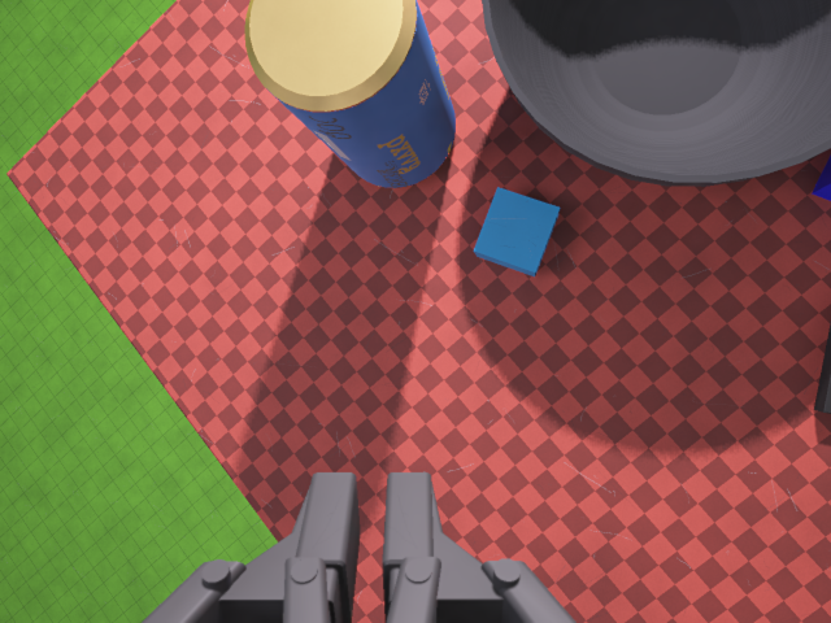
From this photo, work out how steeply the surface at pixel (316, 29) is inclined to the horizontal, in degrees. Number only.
0
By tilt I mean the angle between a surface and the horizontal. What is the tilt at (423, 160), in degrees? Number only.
90
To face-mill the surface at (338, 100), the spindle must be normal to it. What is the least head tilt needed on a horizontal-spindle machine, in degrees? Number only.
46
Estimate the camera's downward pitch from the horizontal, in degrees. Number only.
79
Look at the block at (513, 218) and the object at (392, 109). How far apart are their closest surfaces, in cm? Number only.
3.6
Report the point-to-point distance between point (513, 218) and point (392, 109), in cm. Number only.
9.3
